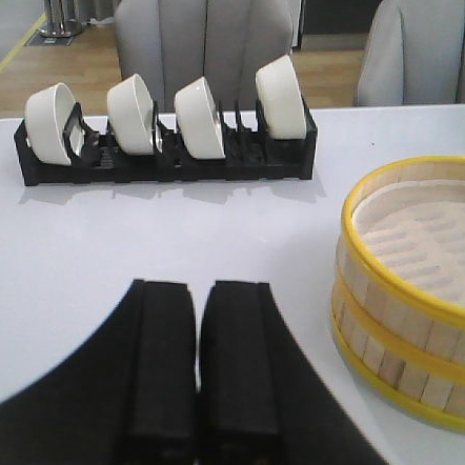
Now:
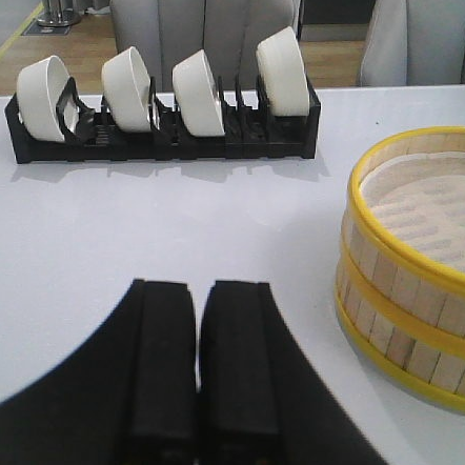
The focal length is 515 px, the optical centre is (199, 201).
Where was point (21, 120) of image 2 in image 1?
[29, 145]
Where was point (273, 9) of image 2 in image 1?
[272, 26]
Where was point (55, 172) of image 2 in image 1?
[61, 193]
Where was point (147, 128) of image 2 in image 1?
[150, 151]
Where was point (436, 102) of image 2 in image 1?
[430, 122]
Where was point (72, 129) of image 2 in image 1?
[77, 153]
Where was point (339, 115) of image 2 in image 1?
[336, 135]
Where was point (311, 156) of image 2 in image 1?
[309, 177]
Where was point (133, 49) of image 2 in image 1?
[136, 76]
